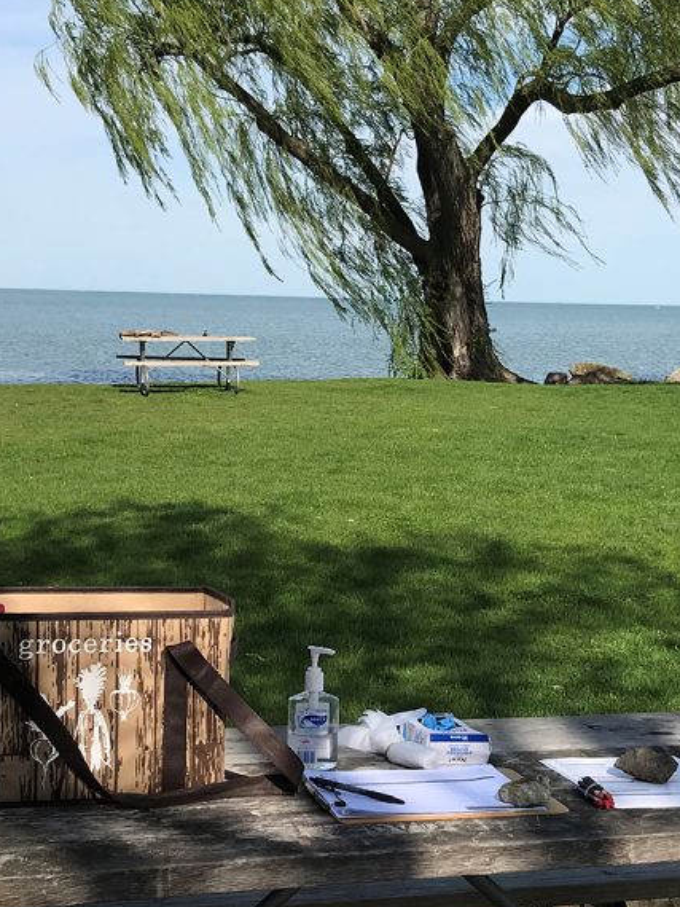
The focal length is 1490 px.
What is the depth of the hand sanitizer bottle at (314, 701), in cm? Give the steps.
Edges: (316, 645), (311, 770)
True span ≈ 21.9 cm
Span in pixels = √((316 - 311)² + (770 - 645)²) = 125 px
Distance from the camera = focal length × true span / span in pixels = 1490 × 21.9 / 125 = 261.0 cm
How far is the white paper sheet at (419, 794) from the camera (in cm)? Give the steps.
Edges: (306, 787), (508, 782)
True span ≈ 33.9 cm
Span in pixels = √((508 - 306)² + (787 - 782)²) = 202 px
Distance from the camera = focal length × true span / span in pixels = 1490 × 33.9 / 202 = 250.1 cm
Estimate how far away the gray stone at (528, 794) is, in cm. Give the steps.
Edges: (496, 794), (553, 798)
True span ≈ 9.3 cm
Span in pixels = √((553 - 496)² + (798 - 794)²) = 57 px
Distance from the camera = focal length × true span / span in pixels = 1490 × 9.3 / 57 = 243.1 cm
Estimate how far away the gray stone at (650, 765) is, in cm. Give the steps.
Edges: (617, 757), (676, 770)
True span ≈ 10.6 cm
Span in pixels = √((676 - 617)² + (770 - 757)²) = 60 px
Distance from the camera = focal length × true span / span in pixels = 1490 × 10.6 / 60 = 263.2 cm
